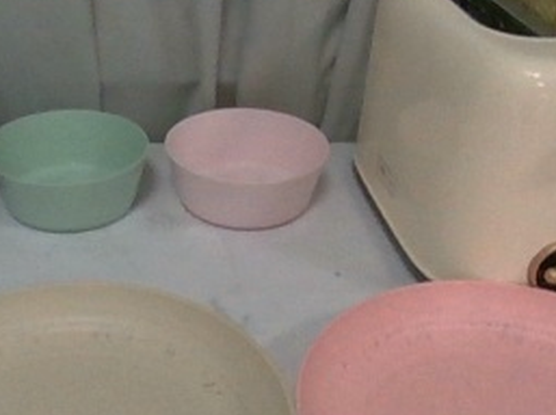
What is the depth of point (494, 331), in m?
0.501
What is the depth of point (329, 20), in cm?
63.7
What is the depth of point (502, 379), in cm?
47.9
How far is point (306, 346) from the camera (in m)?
0.462
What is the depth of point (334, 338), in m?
0.470
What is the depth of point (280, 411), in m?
0.420
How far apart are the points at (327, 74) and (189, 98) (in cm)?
11.0
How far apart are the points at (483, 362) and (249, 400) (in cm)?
14.9
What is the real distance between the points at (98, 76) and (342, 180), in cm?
20.7
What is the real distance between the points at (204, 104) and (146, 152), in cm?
8.4
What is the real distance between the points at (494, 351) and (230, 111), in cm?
28.7
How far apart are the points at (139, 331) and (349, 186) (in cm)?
24.0
